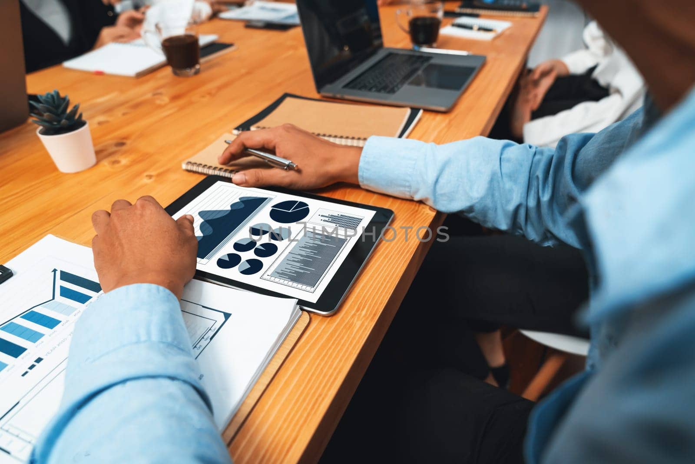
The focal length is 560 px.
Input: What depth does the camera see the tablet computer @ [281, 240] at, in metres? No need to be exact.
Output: 0.59 metres
